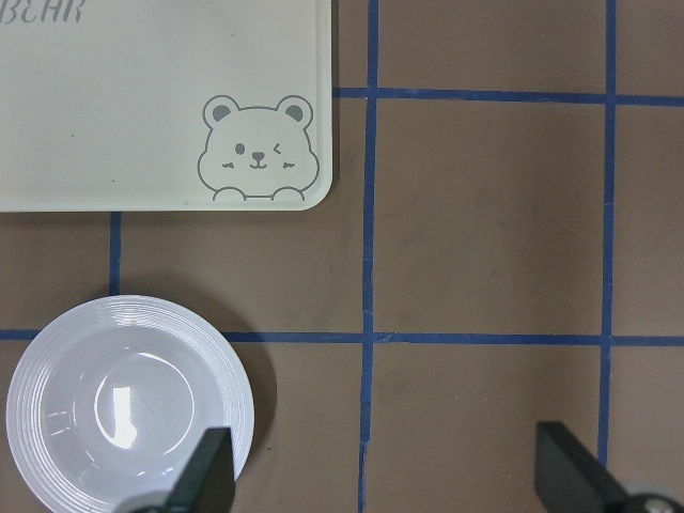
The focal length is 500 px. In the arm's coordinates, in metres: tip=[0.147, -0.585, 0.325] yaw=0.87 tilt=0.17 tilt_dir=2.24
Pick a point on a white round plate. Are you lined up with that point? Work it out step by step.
White round plate: pixel (120, 387)
Spot straight below the gripper: (347, 332)
Offset right in the picture ≈ -0.220 m
Offset up in the picture ≈ -0.047 m
Picture right, in the arm's axes = (cos(yaw), sin(yaw)) = (cos(0.87), sin(0.87)) = (0.645, 0.764)
Picture up, in the arm's axes = (-sin(yaw), cos(yaw)) = (-0.764, 0.645)
Move = offset right × picture right + offset up × picture up = -0.220 × (0.645, 0.764) + (-0.047) × (-0.764, 0.645) = (-0.106, -0.198) m
New position = tip + move = (0.147, -0.585) + (-0.106, -0.198) = (0.041, -0.783) m
Distance to move = √((-0.106)² + (-0.198)²) = 0.225 m
Lined up (within 0.02 m)? 0.225 ≥ 0.02, so no
